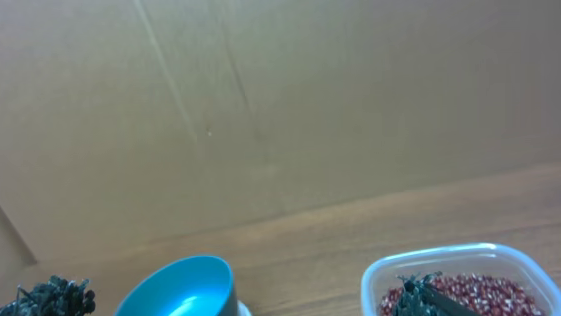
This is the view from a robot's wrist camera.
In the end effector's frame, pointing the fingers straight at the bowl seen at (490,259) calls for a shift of 26 cm right and 14 cm down.
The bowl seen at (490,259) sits 35 cm from the gripper's fingertips.
